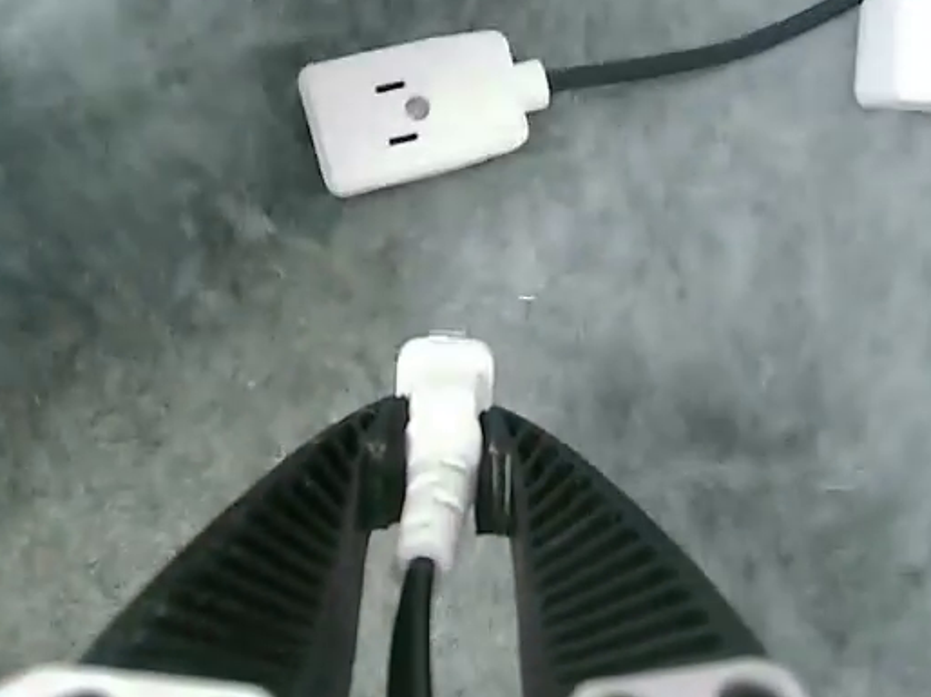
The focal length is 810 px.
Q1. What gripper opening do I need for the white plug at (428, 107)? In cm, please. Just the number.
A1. 3.0

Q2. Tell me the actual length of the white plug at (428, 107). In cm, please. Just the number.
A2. 5.7

